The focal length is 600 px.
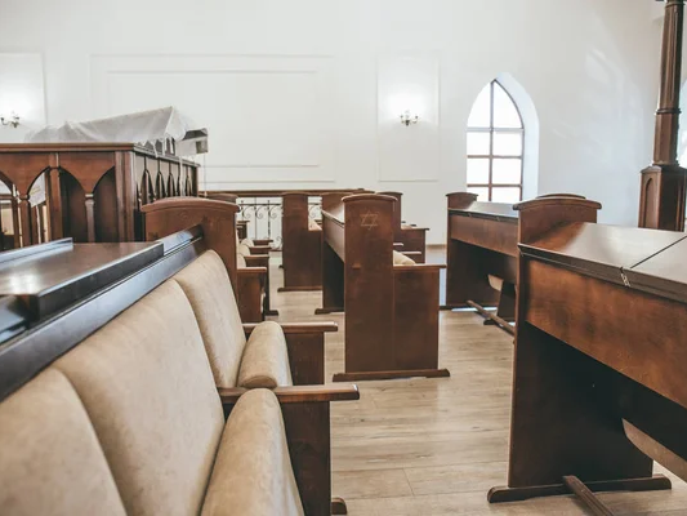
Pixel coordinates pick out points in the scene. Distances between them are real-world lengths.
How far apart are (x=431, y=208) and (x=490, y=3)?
3.37 m

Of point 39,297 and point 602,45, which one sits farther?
point 602,45

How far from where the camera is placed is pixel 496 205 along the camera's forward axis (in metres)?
4.53

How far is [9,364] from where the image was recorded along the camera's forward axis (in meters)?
0.63

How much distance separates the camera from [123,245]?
1453 mm

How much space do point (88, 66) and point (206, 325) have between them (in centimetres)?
879

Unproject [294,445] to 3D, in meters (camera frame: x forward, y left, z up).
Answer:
(1.53, 0.13, -0.48)

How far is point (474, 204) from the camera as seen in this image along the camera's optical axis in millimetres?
5014

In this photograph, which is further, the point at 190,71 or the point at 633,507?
the point at 190,71

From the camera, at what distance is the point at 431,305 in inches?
137

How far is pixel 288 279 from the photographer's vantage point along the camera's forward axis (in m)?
6.22

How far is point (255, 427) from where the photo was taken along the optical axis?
1.23 metres

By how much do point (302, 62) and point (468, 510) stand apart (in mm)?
8185

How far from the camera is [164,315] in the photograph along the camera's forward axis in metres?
1.09

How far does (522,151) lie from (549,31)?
195 cm

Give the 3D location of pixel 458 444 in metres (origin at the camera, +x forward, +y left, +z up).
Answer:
(2.55, -0.49, -0.80)

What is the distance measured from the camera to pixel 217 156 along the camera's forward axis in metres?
9.18

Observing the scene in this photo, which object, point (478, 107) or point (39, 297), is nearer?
point (39, 297)

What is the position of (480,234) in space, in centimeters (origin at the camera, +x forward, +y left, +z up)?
(454, -104, 18)

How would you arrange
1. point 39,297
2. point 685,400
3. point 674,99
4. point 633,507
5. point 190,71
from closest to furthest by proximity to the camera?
point 39,297 < point 685,400 < point 633,507 < point 674,99 < point 190,71

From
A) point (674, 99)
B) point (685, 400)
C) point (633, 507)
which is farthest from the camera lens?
point (674, 99)

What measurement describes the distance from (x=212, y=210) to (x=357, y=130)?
7.48 meters

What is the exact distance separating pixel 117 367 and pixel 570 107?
403 inches
